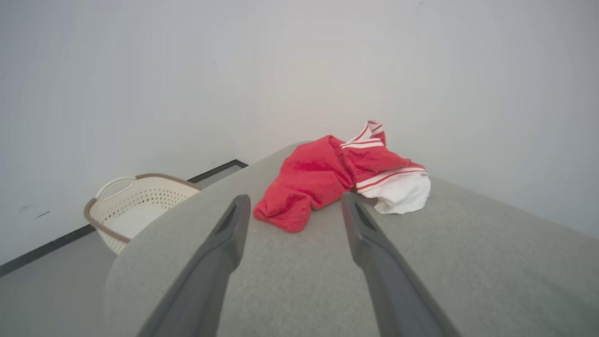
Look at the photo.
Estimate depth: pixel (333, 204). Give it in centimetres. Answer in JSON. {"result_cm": 34.8}
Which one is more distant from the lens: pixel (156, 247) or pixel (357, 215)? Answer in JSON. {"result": "pixel (156, 247)"}
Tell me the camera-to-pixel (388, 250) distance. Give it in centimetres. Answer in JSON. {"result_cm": 7.3}
